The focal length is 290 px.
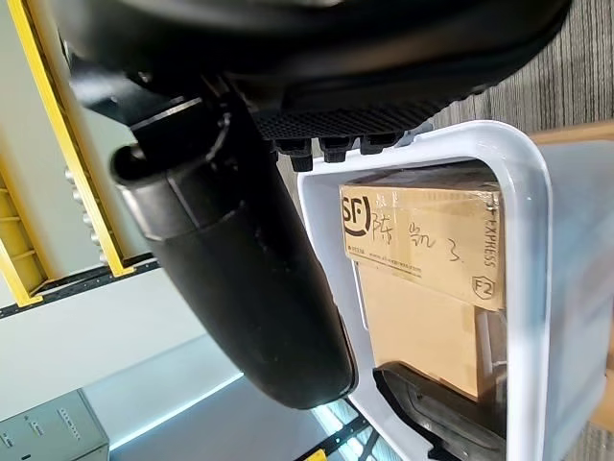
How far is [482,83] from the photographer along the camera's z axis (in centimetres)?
6.5

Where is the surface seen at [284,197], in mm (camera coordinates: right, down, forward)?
(-6, -11, 75)

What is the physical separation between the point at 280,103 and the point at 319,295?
0.05m

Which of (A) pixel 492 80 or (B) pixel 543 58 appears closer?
(A) pixel 492 80

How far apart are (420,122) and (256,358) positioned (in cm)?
8.3

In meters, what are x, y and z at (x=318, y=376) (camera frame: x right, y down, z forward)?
(0.003, 0.038, 0.082)

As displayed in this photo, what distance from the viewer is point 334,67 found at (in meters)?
0.06

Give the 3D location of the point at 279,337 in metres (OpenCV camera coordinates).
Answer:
(-0.007, 0.026, 0.078)

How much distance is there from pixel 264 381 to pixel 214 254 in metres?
0.04

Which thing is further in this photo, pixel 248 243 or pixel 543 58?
pixel 543 58

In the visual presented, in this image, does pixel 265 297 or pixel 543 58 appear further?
pixel 543 58

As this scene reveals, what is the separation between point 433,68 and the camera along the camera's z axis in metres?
0.06

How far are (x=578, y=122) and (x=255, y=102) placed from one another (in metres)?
0.77

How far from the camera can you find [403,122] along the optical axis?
86mm

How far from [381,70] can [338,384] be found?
8.2cm

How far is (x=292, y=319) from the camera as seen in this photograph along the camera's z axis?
78 mm

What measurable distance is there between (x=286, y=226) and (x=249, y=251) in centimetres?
1.1

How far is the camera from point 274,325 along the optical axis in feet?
0.25

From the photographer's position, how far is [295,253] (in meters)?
0.08

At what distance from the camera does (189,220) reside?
0.06 m

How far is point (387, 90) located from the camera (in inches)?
2.64
